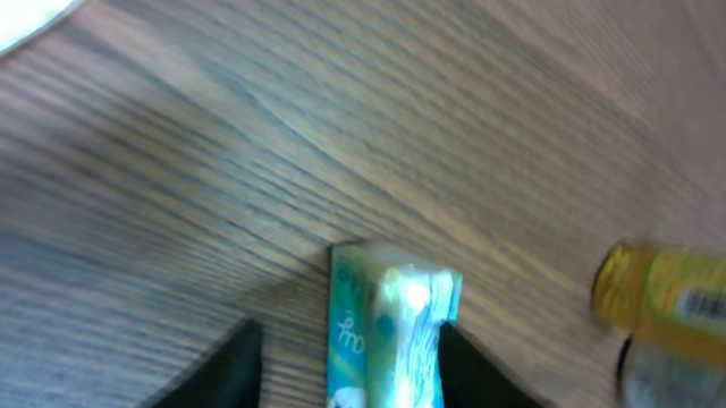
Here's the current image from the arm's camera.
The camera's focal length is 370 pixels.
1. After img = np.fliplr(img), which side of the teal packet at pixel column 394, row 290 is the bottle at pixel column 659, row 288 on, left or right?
Left
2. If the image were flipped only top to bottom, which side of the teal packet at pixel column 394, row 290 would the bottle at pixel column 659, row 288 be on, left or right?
Right
